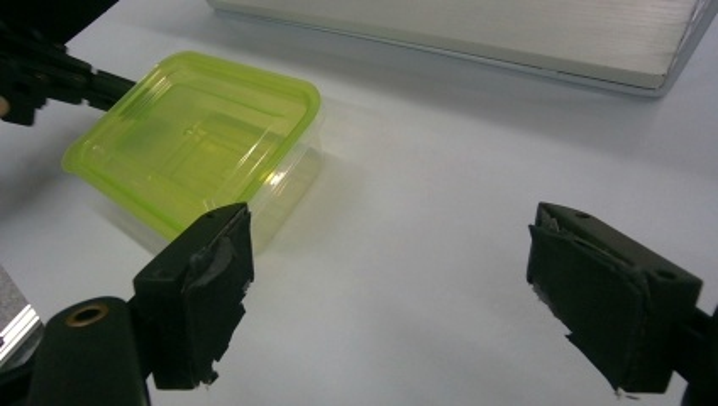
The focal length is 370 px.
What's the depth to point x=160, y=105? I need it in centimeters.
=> I'd estimate 24.3 centimeters.
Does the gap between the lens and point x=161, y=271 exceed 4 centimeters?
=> yes
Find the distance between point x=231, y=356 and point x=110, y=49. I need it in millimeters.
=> I get 384 millimeters.
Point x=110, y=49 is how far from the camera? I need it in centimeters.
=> About 39.9 centimeters.
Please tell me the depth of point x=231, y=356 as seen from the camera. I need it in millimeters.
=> About 190 millimeters from the camera.
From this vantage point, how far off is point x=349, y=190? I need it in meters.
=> It's about 0.223 meters away.
